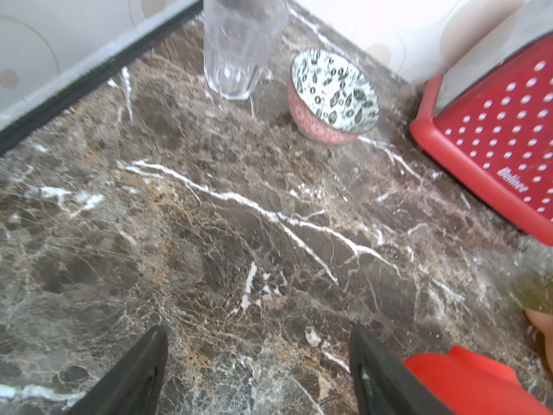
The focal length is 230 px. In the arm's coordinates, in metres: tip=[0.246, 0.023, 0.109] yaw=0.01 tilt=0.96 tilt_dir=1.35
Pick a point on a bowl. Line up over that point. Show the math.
Bowl: at (332, 97)
Where the gripper would land: (216, 333)
Error right in the image ≈ 0.134 m
Error up in the image ≈ 0.267 m
Image right, in the arm's axes = (cos(yaw), sin(yaw)) = (cos(0.01), sin(0.01)) = (1.000, 0.010)
Image up, in the arm's axes = (-sin(yaw), cos(yaw)) = (-0.010, 1.000)
Move = error right × image right + error up × image up = 0.134 × (1.000, 0.010) + 0.267 × (-0.010, 1.000) = (0.131, 0.268) m
Goal = tip + move = (0.246, 0.023) + (0.131, 0.268) = (0.377, 0.291) m
Distance to move = √(0.131² + 0.268²) = 0.298 m
Already lined up (within 0.02 m)? 0.298 ≥ 0.02, so no
